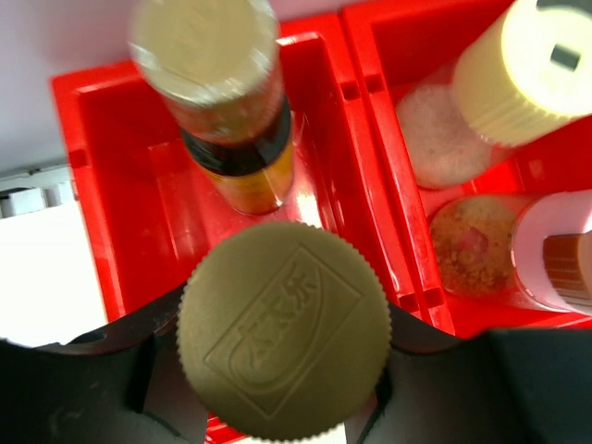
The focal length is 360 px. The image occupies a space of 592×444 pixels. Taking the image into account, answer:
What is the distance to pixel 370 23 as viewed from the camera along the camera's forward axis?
143mm

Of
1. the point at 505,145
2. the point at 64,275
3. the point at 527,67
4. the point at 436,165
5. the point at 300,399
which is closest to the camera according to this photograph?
the point at 300,399

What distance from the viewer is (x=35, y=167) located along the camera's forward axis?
0.812ft

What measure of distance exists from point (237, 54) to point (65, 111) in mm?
108

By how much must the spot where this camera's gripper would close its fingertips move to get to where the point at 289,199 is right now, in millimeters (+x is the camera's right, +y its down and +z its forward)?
(4, -34, 68)

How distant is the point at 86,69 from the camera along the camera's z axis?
144 mm

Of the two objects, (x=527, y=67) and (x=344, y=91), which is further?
(x=344, y=91)

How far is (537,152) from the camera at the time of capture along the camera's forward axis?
0.653ft

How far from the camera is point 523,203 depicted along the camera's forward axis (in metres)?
0.151

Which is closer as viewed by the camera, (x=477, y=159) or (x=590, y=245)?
(x=590, y=245)

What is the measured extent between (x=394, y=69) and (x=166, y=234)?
15.4 cm

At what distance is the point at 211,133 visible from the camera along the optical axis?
85mm

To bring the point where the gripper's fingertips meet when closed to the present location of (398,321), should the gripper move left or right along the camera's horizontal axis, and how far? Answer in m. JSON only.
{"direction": "right", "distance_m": 0.030}

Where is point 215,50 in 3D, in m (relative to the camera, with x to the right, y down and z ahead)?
(-0.015, -0.034, 0.068)

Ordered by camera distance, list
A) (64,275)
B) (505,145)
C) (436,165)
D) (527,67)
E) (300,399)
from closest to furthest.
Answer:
(300,399) < (527,67) < (505,145) < (436,165) < (64,275)

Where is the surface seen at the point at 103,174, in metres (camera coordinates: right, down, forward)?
(-0.078, -0.022, 0.148)

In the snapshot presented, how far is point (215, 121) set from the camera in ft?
0.253

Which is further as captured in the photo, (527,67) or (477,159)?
(477,159)

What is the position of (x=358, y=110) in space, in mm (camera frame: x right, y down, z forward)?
(26, -46, 143)

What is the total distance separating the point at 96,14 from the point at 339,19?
92 millimetres

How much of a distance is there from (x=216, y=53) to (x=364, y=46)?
0.307ft

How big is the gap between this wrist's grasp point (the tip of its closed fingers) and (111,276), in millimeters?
65

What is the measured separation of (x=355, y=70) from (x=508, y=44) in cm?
5.3

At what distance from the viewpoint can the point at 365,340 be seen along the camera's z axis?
5.5cm

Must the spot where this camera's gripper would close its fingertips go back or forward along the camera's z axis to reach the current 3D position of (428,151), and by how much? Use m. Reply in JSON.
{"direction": "forward", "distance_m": 0.025}

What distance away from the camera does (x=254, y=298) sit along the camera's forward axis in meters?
0.057

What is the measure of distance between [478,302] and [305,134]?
0.136 m
